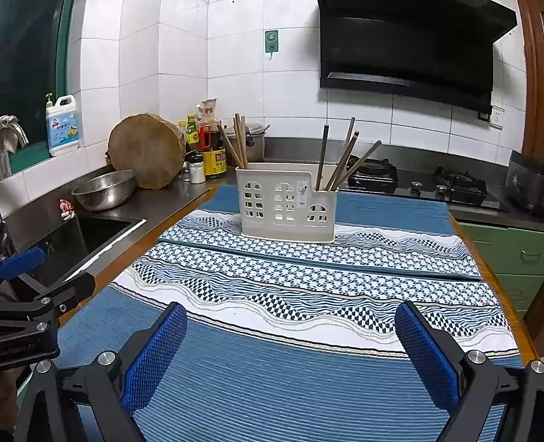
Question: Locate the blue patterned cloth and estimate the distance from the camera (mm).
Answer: 290,399, 221 mm

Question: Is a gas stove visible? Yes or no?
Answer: Yes.

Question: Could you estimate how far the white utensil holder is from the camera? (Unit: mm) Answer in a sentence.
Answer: From where the picture was taken, the white utensil holder is about 487 mm away.

